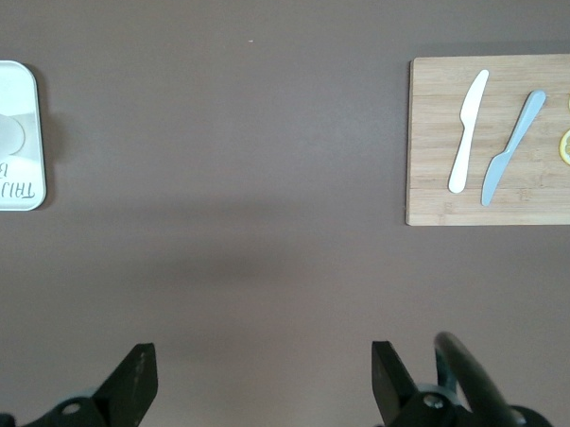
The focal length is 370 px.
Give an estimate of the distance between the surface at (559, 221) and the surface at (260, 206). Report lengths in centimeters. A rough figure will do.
44 cm
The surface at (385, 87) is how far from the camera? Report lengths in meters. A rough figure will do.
0.52 m
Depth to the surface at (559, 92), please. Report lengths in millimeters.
506 mm
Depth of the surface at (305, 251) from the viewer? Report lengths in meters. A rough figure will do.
0.56 m
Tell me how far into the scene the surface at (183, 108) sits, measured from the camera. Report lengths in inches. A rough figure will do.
21 in
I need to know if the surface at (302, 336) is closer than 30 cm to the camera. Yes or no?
No
